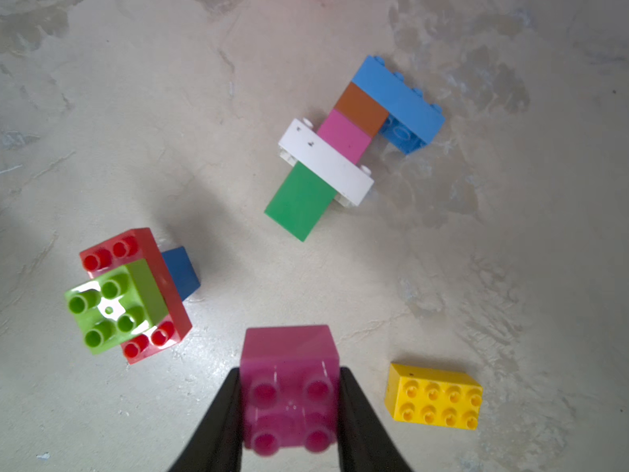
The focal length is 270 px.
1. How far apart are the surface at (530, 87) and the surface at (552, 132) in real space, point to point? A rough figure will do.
around 4 cm
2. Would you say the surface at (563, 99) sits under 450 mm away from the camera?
yes
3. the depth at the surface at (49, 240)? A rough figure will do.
around 18 cm
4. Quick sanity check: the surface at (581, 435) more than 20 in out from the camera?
no
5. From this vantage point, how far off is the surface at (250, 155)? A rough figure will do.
around 20 cm
